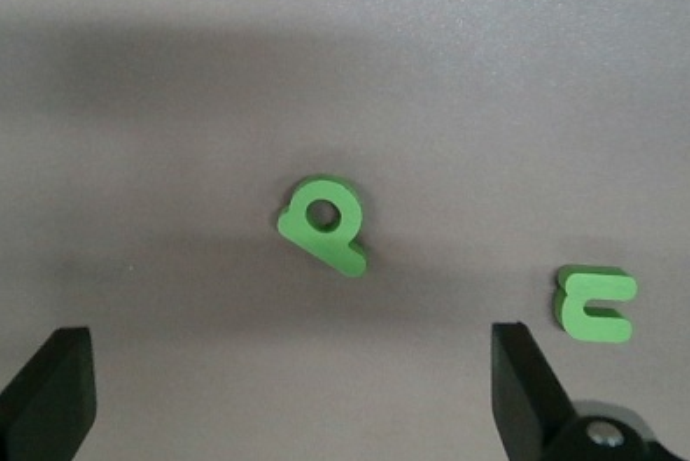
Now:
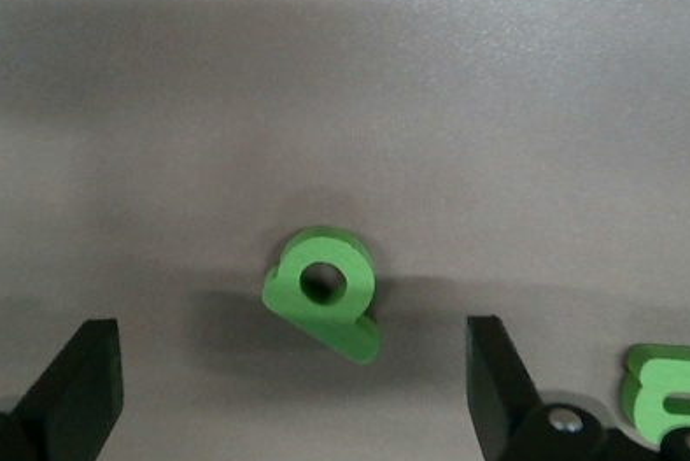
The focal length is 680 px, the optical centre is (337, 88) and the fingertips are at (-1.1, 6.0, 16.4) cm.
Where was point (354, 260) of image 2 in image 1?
[346, 198]
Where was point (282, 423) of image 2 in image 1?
[291, 325]
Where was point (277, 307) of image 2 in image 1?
[289, 234]
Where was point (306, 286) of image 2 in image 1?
[310, 218]
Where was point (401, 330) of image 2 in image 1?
[383, 253]
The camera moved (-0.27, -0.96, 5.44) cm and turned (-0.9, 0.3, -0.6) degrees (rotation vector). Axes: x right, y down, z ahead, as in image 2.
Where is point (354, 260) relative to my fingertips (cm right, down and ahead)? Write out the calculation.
Match in image 1: (346, 198)
Lens distortion: small
Corrected for the turn = (346, 198) rotated by (0.9, -0.3, 0.6) degrees = (341, 187)
Shift in y = 187 - 260 = -73 px
Pixels from centre = 187 - 88 = 99 px
Depth = (focal length * move down - pixels from centre * move ahead) / shift = (680 * (-0.96) - 99 * 5.44) / (-73) = (-652.8 - 538.56) / (-73) = -1191.36 / (-73) = 16.3 cm
Right of the camera = (x - centre x) * depth / focal length = (354 - 337) * 16.3 / 680 = 0.4 cm
Down from the camera = (y - centre y) * depth / focal length = (260 - 88) * 16.3 / 680 = 4.1 cm
From the fingertips = (right, down, depth) - fingertips = (0.4, 4.1, 16.3) - (-1.1, 6.0, 16.4) = (1.5, -1.9, -0.1) cm
Would closing now pinch that exact spot? no
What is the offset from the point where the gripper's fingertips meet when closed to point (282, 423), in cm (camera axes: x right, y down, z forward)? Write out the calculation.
Match in image 1: (291, 325)
Lens distortion: small
Corrected for the turn = (291, 325) rotated by (0.9, -0.3, 0.6) degrees = (285, 313)
Shift in y = 313 - 423 = -110 px
Pixels from centre = 313 - 88 = 225 px
Depth = (focal length * move down - pixels from centre * move ahead) / shift = (680 * (-0.96) - 225 * 5.44) / (-110) = (-652.8 - 1224) / (-110) = -1876.8 / (-110) = 17.1 cm
Right of the camera = (x - centre x) * depth / focal length = (282 - 337) * 17.1 / 680 = -1.4 cm
Down from the camera = (y - centre y) * depth / focal length = (423 - 88) * 17.1 / 680 = 8.4 cm
From the fingertips = (right, down, depth) - fingertips = (-1.4, 8.4, 17.1) - (-1.1, 6.0, 16.4) = (-0.3, 2.4, 0.7) cm
Would closing now pinch that exact spot? no
